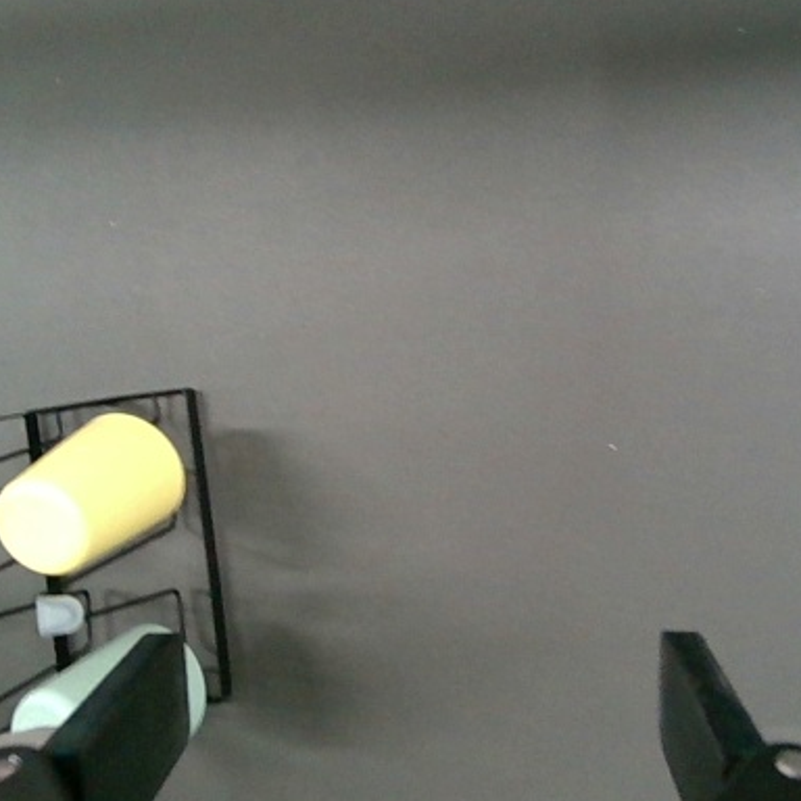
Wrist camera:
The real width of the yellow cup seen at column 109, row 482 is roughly 6.9 cm.
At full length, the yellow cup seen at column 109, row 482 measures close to 11.5 cm.
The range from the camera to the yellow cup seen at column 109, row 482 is 46.2 cm.
